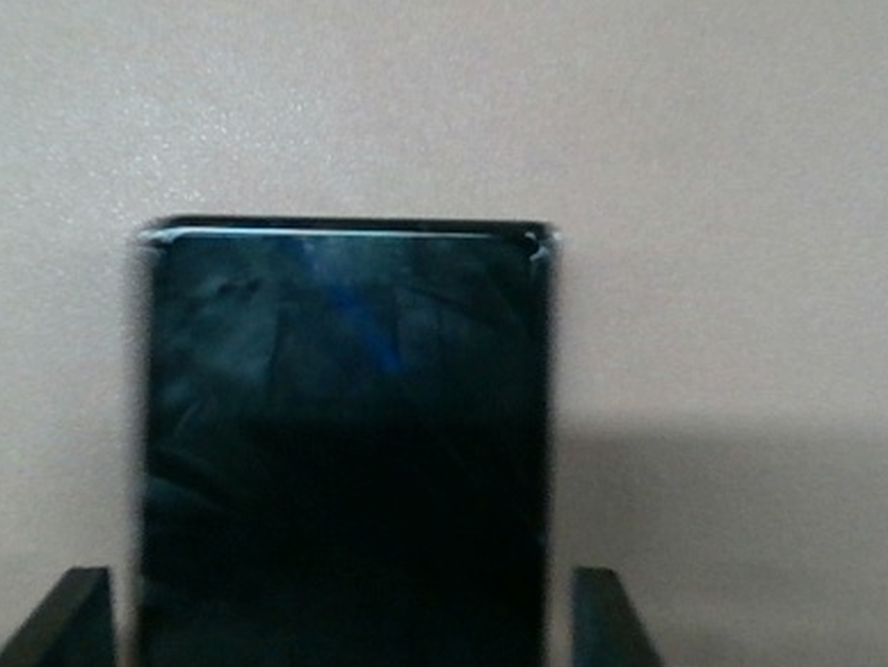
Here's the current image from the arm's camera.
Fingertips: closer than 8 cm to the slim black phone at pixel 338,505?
yep
